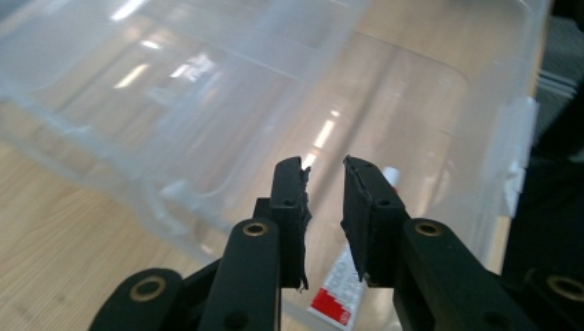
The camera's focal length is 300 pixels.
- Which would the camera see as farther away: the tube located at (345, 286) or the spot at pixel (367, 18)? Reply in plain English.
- The spot at pixel (367, 18), it's more distant.
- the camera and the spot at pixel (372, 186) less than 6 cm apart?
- no
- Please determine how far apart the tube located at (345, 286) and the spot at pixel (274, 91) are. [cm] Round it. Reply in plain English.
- Close to 20 cm.
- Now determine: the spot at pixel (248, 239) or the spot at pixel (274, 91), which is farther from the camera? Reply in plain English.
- The spot at pixel (274, 91) is more distant.
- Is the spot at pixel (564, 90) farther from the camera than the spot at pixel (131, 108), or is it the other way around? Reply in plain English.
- the spot at pixel (564, 90)
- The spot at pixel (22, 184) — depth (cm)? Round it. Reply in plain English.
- The camera is 27 cm from the spot at pixel (22, 184).
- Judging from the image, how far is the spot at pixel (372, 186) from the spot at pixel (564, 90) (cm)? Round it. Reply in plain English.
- Somewhere around 111 cm.
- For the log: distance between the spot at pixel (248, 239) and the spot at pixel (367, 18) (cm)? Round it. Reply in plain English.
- approx 38 cm
